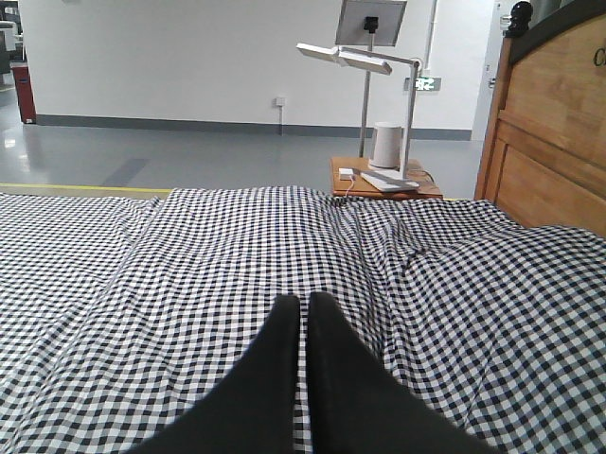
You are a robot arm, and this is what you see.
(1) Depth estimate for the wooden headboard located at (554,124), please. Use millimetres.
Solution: I'd say 1111 millimetres.
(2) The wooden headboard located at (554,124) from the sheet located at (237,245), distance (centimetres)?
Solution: Somewhere around 79.2 centimetres.
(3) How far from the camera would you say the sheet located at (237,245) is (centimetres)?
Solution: Estimated at 106.0 centimetres.
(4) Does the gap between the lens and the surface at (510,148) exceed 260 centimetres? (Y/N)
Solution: N
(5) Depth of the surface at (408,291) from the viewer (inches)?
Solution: 36.8 inches, roughly.
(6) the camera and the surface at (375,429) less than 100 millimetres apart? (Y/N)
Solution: Y
